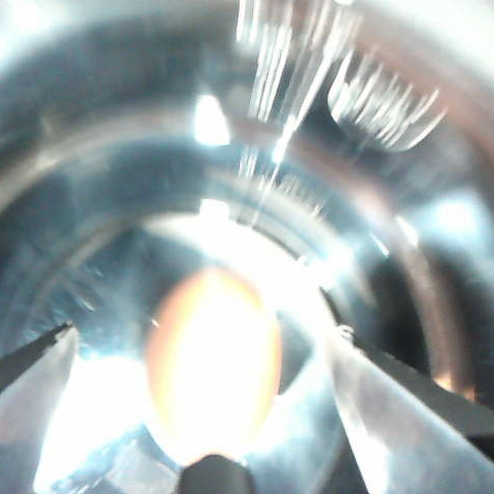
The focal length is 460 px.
Lining up with the brown-orange egg located at 213,360 — what's the left/right and up/down move for the gripper? 0.1 in to the right / 1.4 in down.
How far forward along the tool axis does the brown-orange egg located at 213,360 sit relative to the gripper's fingertips? 1.5 in.
